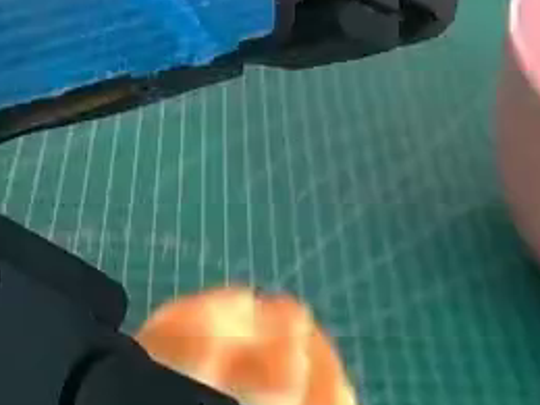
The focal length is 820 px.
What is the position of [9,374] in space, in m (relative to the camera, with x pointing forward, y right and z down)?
(0.086, -0.028, 0.018)

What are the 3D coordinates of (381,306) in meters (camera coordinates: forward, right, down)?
(0.316, 0.044, 0.041)

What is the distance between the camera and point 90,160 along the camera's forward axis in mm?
347

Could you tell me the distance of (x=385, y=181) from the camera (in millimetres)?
372

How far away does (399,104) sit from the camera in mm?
418

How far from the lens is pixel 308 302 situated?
0.311m

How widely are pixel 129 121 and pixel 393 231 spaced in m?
0.127

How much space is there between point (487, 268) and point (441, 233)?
0.025m

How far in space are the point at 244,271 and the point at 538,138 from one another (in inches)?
4.71

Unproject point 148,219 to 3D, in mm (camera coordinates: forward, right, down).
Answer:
(329, -48, 7)

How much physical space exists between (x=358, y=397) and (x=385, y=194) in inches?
4.42

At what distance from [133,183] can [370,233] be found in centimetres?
10.1

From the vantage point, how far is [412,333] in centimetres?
30.8

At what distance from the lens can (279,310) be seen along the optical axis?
23.0cm

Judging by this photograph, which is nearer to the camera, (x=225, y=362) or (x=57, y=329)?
(x=57, y=329)

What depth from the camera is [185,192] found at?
344 mm

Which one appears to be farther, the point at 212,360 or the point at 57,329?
the point at 212,360

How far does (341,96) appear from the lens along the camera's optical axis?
1.362 feet

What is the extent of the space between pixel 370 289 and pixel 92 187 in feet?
0.394

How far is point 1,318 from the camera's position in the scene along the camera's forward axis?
8.6cm
